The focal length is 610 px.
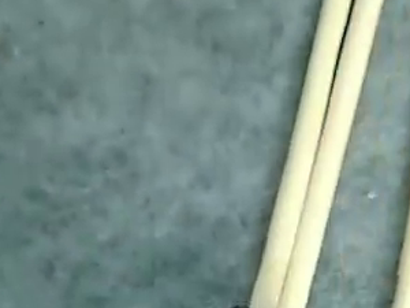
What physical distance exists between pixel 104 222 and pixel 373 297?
65 mm

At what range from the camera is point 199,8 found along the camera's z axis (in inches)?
5.99

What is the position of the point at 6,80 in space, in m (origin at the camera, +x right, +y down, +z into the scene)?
(-0.045, -0.016, 0.153)

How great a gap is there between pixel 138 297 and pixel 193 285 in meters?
0.013

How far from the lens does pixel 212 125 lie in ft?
0.487

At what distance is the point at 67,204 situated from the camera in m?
0.148

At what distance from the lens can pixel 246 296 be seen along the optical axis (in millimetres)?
141

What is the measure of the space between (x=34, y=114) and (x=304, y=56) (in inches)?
2.51

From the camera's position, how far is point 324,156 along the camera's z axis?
0.470 ft

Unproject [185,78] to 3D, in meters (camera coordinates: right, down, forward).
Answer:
(-0.004, -0.018, 0.150)

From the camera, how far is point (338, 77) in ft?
0.478

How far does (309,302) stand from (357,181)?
0.031m

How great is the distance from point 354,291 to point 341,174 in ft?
0.091

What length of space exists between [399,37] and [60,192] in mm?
88

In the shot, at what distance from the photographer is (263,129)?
5.80 inches

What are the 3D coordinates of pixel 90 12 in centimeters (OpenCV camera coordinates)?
(-2.6, -3.2, 15.3)

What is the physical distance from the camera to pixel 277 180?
14.5 cm

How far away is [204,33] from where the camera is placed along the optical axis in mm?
151
